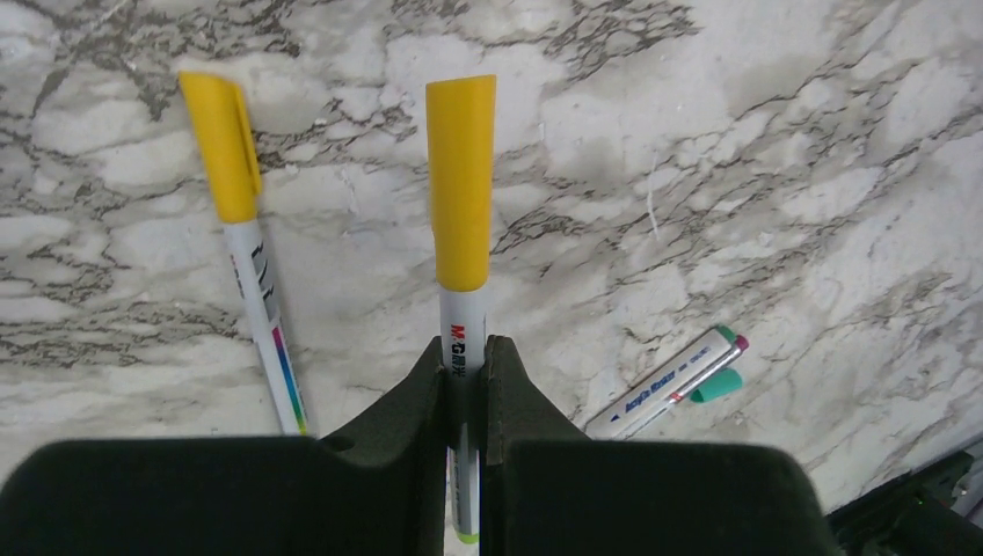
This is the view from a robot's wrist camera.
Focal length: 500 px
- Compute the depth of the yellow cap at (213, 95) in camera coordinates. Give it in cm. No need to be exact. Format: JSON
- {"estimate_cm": 14}
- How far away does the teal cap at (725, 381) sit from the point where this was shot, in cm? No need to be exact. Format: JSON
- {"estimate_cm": 28}
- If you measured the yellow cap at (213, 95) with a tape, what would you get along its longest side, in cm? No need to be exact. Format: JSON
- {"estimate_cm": 4}
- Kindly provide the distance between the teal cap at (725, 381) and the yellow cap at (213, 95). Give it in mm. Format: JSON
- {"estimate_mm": 273}
